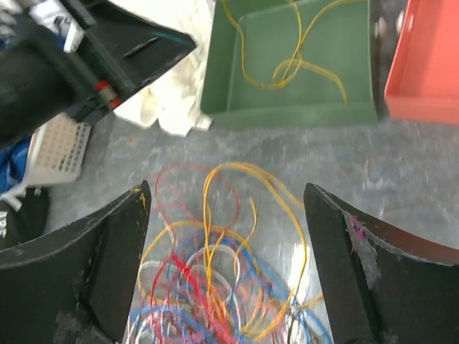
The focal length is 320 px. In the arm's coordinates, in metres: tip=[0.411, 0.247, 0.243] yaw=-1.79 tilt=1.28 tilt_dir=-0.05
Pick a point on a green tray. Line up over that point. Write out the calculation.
Green tray: pixel (341, 43)
Going straight down, the gripper lands at: (337, 235)
Gap right in the image ≈ 0.035 m
Gap up in the image ≈ 0.218 m
Image right, in the arm's axes = (cos(yaw), sin(yaw)) = (cos(-1.79), sin(-1.79)) = (-0.217, -0.976)
Image up, in the arm's axes = (-sin(yaw), cos(yaw)) = (0.976, -0.217)
Move = gap right × image right + gap up × image up = 0.035 × (-0.217, -0.976) + 0.218 × (0.976, -0.217) = (0.205, -0.081) m
New position = tip + move = (0.411, 0.247) + (0.205, -0.081) = (0.616, 0.166) m
Distance to move = √(0.205² + (-0.081)²) = 0.220 m
Lined up before the move (within 0.02 m)? 0.220 ≥ 0.02, so no
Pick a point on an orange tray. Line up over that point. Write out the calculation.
Orange tray: pixel (442, 79)
Going straight down, the gripper lands at: (337, 235)
Gap right in the image ≈ 0.123 m
Gap up in the image ≈ 0.142 m
Image right, in the arm's axes = (cos(yaw), sin(yaw)) = (cos(-1.79), sin(-1.79)) = (-0.217, -0.976)
Image up, in the arm's axes = (-sin(yaw), cos(yaw)) = (0.976, -0.217)
Move = gap right × image right + gap up × image up = 0.123 × (-0.217, -0.976) + 0.142 × (0.976, -0.217) = (0.112, -0.151) m
New position = tip + move = (0.411, 0.247) + (0.112, -0.151) = (0.523, 0.096) m
Distance to move = √(0.112² + (-0.151)²) = 0.188 m
Lined up before the move (within 0.02 m)? 0.188 ≥ 0.02, so no
